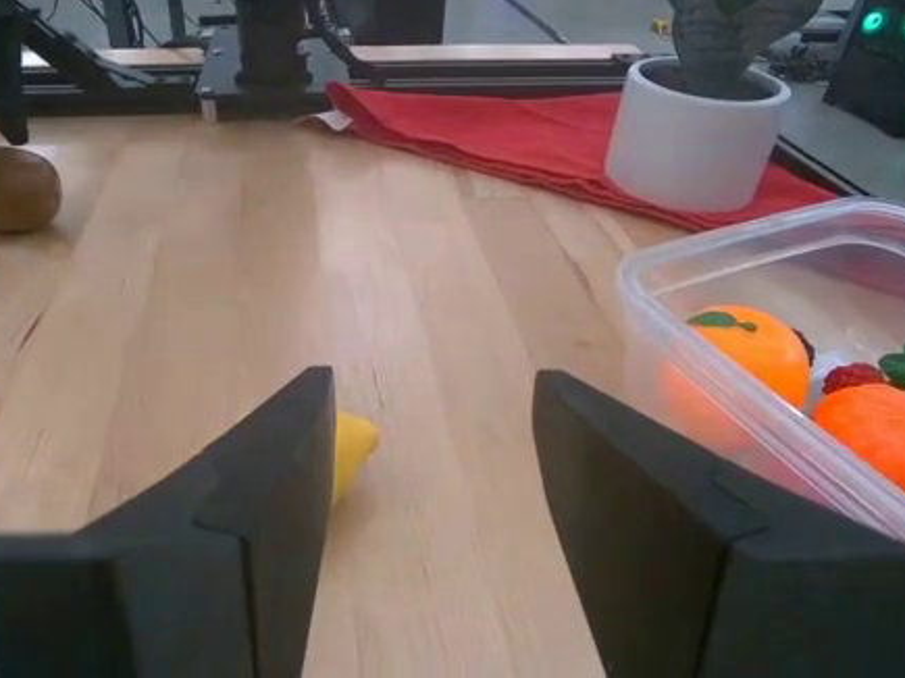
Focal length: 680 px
If a printer prints this photo starting from its top edge, which of the tupperware or the fruit at (895, 427) gets printed first?
=> the tupperware
With pixel x increasing to the right, is the tupperware's x-coordinate minus the image centre's x positive or negative?
=> positive
Scanning upward from the bottom edge of the image, which of the fruit at (895, 427) or the tupperware do you hit first?
=> the fruit
